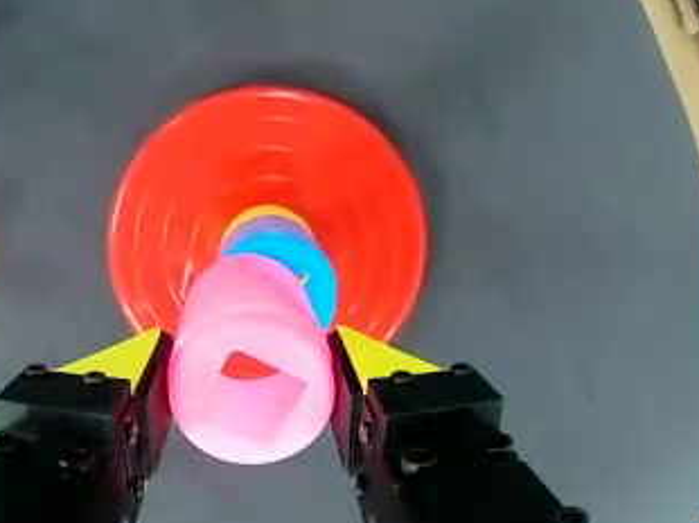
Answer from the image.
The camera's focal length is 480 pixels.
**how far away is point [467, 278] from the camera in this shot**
The depth of point [467, 278] is 28.0 centimeters.

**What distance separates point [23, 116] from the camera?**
From the viewpoint of this photo, point [23, 116] is 22.1 centimeters away.

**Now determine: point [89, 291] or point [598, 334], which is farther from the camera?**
Between point [89, 291] and point [598, 334], the object deeper in the scene is point [598, 334].

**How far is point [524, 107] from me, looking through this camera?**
Point [524, 107] appears at a camera distance of 26.9 centimeters.

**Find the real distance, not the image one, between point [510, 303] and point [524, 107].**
Measured point to point, point [510, 303] and point [524, 107] are 12.0 centimeters apart.

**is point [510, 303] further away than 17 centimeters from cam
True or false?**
true

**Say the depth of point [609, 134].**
The distance between the camera and point [609, 134] comes out to 28.2 centimeters.

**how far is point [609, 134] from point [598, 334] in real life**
Point [609, 134] lies at a distance from point [598, 334] of about 13.6 centimeters.

